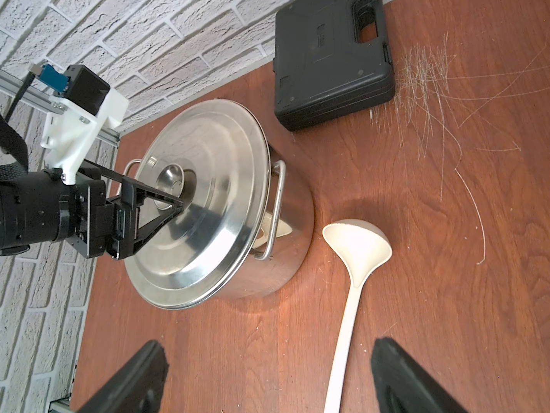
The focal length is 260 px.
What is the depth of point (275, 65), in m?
0.472
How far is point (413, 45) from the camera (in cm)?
40.8
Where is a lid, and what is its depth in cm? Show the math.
Position in the image: (212, 140)
Opposite edges: (185, 306), (213, 99)
Apparent span = sqrt((213 - 185)^2 + (306 - 99)^2) = 209 px
Real span: about 25.0 cm
Depth = focal length * real span / apparent span = 260 * 25.0 / 209 = 31.1 cm
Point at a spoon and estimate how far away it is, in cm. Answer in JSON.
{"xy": [354, 237], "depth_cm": 33.6}
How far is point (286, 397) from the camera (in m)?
0.374
